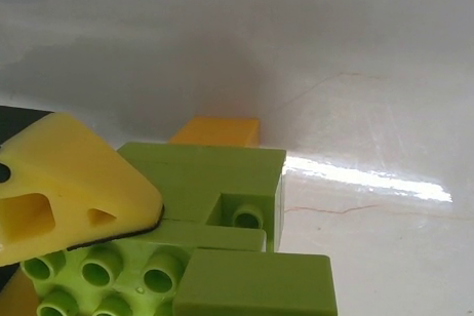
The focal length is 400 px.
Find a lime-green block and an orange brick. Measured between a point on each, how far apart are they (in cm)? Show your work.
Lime-green block: pixel (215, 182), depth: about 12.3 cm
Orange brick: pixel (219, 130), depth: about 17.5 cm
Difference across the image: about 2.5 cm
Depth difference = 17.5 - 12.3 = 5.2 cm
Total distance = sqrt(difference across the image^2 + depth difference^2) = sqrt(2.5^2 + 5.2^2) = 5.8 cm
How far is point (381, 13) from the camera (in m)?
0.157
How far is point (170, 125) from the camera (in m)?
0.195
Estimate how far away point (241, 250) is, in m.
0.095
